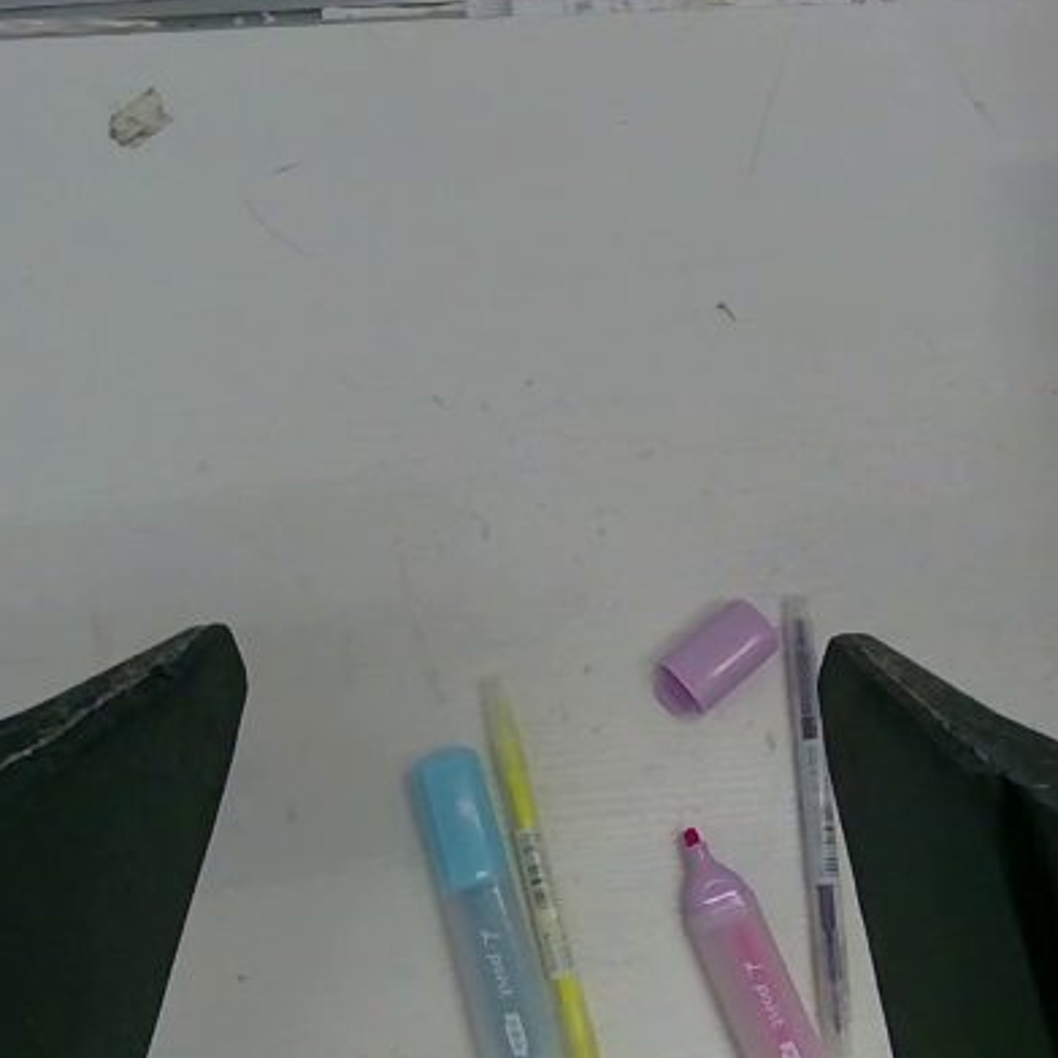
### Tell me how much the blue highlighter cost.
Can't tell from the photo.

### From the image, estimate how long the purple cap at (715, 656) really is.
Best guess, 4.6 centimeters.

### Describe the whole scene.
A worn white surface with scratches and marks fills most of the view, and its upper part is mostly empty. Near the bottom are a capped blue highlighter, a thin yellow pen, an open pink highlighter, a loose light purple cap and a thin purple pen. Two dark gripper fingers come in from the lower left and right.

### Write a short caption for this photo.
Highlighters and thin pens lie on a scuffed white surface between two dark gripper fingers.

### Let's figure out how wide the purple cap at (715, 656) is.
Approximately 2.3 centimeters.

